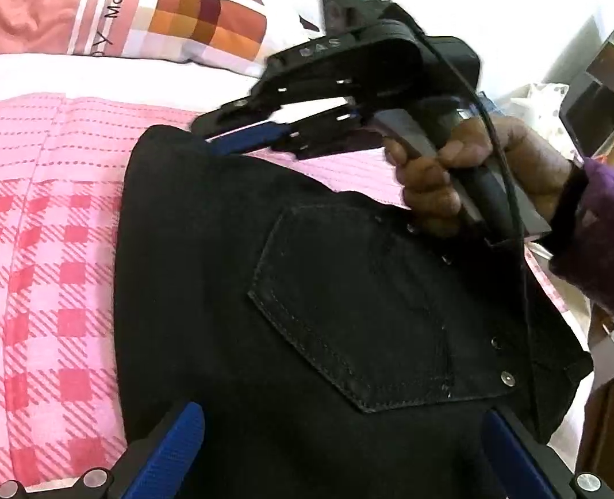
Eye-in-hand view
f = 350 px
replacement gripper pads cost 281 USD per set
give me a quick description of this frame A black garment with a stitched pocket is spread out over a bed with a pink checked cover while a hand holds a black gripper device above it.
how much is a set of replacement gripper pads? A set costs 281 USD.
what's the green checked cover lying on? The checked cover is pink, not green; it's on a bed.
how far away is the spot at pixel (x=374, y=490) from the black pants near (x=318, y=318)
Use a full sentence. The Euclidean distance from the black pants near (x=318, y=318) to the spot at pixel (x=374, y=490) measures 71 mm.
